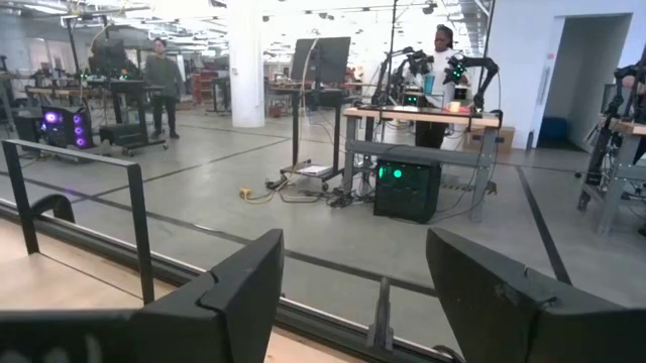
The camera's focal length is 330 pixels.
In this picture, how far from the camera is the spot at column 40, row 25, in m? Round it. approx. 4.20 m
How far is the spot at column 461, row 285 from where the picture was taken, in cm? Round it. approx. 8 cm
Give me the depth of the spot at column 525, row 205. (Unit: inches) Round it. approx. 123 in
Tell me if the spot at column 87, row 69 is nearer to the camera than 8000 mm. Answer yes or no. yes
